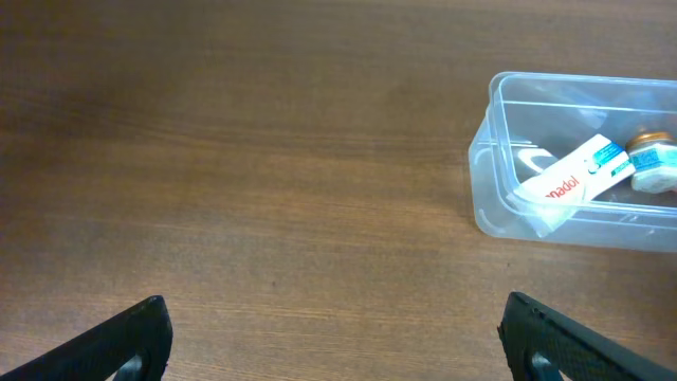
**Along the gripper's pointing direction, would the gold lid at <645, 138> lie beyond a 0.2 m advance? Answer yes or no.**
Yes

**Relative to my fingertips, how far to the side is the gold lid at <645, 138>, in meters?**
0.316 m right

